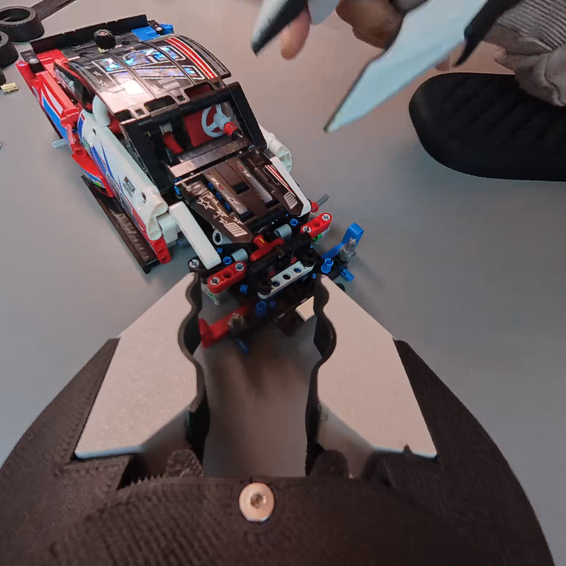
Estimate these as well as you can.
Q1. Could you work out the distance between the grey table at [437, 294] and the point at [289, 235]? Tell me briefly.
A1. approx 0.106 m

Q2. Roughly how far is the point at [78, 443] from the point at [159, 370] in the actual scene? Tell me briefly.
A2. Just about 0.024 m.

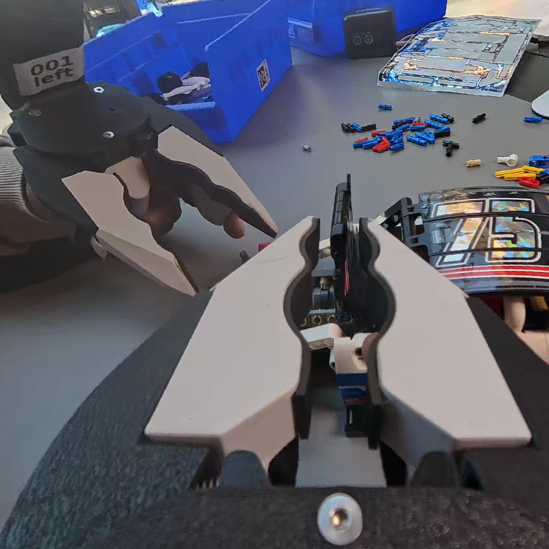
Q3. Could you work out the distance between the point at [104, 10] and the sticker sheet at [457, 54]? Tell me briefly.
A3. approx 2.682 m

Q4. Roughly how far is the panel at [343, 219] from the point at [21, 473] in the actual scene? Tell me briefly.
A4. Just about 0.212 m.

